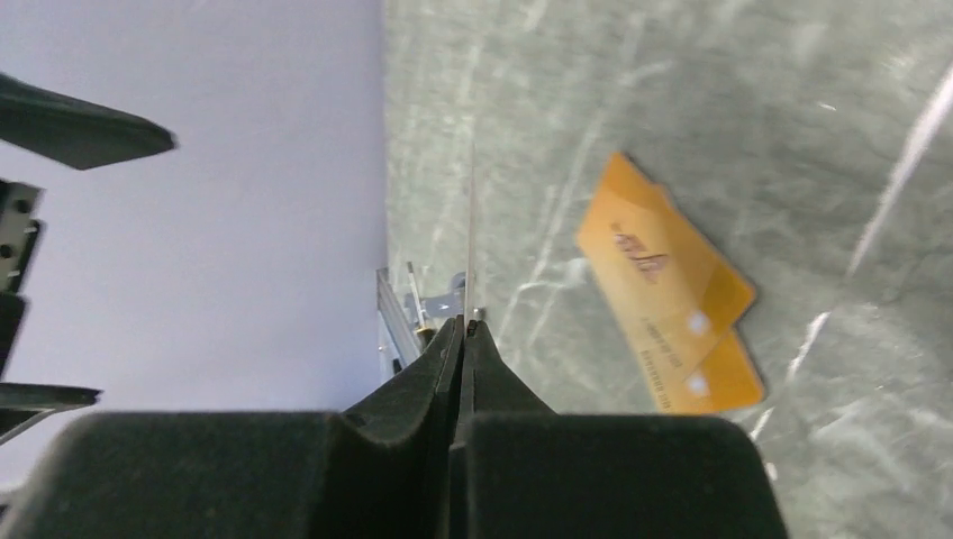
Let me know the length of the orange-gold card. Measure in mm. Answer: 111
what is distance of the orange-gold card to the camera
Measure in mm. Answer: 186
